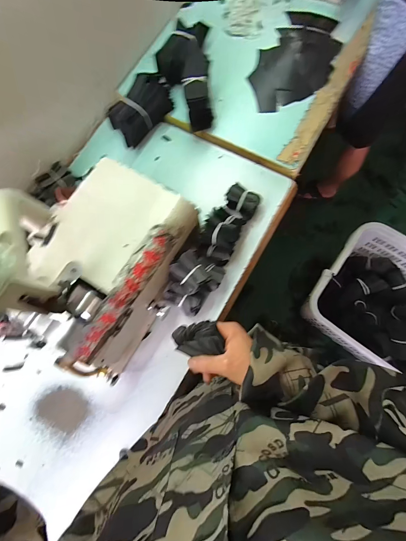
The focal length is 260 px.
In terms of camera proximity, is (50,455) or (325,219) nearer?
(50,455)

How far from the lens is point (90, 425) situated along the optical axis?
543 mm

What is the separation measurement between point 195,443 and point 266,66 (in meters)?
0.86

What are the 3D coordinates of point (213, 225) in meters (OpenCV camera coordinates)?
(0.022, -0.094, 0.546)

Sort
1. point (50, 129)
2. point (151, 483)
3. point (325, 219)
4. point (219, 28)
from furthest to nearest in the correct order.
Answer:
1. point (325, 219)
2. point (219, 28)
3. point (50, 129)
4. point (151, 483)

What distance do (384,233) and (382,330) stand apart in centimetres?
41.0

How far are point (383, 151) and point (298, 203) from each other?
2.004ft

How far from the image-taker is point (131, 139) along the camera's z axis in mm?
656

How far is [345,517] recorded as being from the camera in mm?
182

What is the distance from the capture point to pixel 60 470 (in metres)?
0.52

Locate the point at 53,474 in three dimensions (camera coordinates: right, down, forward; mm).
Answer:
(-297, 405, 521)

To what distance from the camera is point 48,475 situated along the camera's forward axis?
521 mm

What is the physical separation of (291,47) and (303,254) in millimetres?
1026

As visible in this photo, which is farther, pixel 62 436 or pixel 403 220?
pixel 403 220

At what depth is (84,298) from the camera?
1.539ft

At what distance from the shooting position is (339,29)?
2.403 ft

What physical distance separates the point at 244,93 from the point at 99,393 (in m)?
0.80

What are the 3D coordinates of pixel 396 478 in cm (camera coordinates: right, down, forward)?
(16.0, 17.2, 21.8)

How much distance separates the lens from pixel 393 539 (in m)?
0.16

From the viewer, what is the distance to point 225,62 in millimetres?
703

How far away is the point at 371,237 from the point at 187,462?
1146 millimetres

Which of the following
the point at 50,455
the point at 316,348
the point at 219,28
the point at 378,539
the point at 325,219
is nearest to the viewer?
the point at 378,539

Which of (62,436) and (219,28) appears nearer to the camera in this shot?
(62,436)
